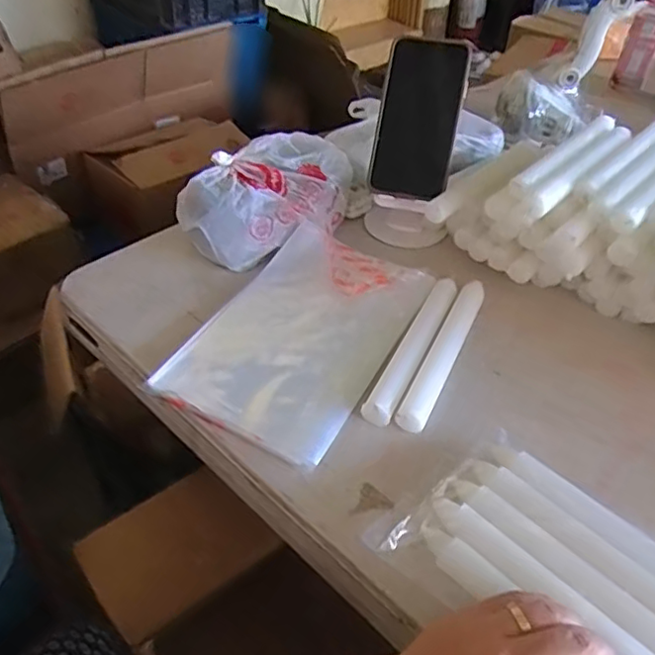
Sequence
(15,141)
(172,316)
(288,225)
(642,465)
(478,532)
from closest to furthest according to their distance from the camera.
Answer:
(478,532), (642,465), (172,316), (288,225), (15,141)

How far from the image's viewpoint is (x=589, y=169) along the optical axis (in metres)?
0.573

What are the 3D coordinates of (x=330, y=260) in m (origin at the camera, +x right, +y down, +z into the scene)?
(0.004, -0.068, 0.609)

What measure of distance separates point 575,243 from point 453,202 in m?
0.132

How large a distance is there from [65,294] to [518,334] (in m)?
0.448

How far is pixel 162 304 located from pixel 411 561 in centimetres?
33.6

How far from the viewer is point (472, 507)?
1.312 feet

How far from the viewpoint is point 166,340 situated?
55.2 centimetres

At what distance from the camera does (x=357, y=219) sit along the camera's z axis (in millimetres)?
706

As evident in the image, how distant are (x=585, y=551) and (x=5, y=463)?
1150mm

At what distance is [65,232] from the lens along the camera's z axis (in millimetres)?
1351

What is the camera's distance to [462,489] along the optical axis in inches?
16.42

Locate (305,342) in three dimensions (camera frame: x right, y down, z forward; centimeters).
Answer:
(-2.0, 1.4, 53.4)

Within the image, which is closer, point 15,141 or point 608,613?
point 608,613

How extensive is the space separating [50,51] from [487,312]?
204.3cm

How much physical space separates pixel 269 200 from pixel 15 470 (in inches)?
35.02

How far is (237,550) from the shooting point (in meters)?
0.694

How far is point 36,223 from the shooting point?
1299mm

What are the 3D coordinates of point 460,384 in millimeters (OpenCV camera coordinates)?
(112, 48, 506)

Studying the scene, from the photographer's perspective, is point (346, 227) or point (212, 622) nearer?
point (346, 227)

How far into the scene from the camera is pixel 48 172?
5.535ft

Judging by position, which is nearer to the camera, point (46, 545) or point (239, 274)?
point (239, 274)

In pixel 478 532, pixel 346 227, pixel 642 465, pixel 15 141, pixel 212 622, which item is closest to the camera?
pixel 478 532
